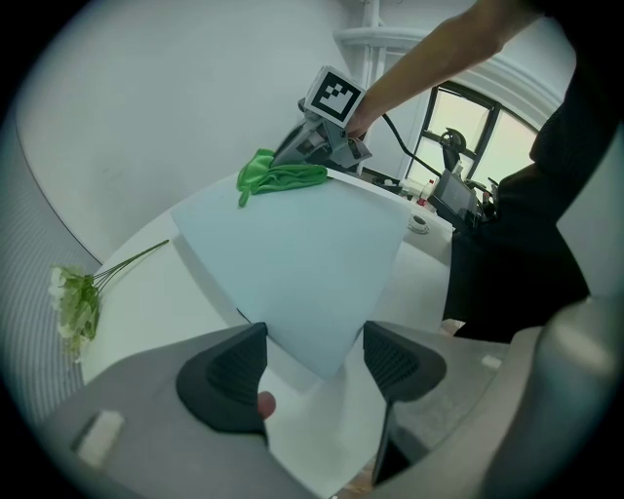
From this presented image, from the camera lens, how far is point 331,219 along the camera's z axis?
0.141 metres

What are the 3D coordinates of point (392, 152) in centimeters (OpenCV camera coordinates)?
(119.9, -146.2, 178.5)

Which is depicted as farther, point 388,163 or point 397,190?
point 388,163

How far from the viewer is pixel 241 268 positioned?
0.115 meters

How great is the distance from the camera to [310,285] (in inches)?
4.29

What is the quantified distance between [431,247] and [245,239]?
30.8cm

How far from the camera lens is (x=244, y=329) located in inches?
2.75

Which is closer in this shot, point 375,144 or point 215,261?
point 215,261

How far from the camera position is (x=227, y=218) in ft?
0.467

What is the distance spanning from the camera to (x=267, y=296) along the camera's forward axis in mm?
105

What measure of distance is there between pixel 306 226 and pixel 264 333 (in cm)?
9.5

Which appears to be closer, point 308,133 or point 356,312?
point 356,312

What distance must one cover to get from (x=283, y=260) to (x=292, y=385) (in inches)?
4.80

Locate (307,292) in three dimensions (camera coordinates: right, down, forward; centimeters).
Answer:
(-0.3, 3.2, 10.6)

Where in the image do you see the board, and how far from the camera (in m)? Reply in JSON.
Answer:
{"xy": [293, 254], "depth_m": 0.121}

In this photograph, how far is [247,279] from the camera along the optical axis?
111 mm

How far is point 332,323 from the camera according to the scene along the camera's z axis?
96mm

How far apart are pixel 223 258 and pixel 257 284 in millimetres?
42
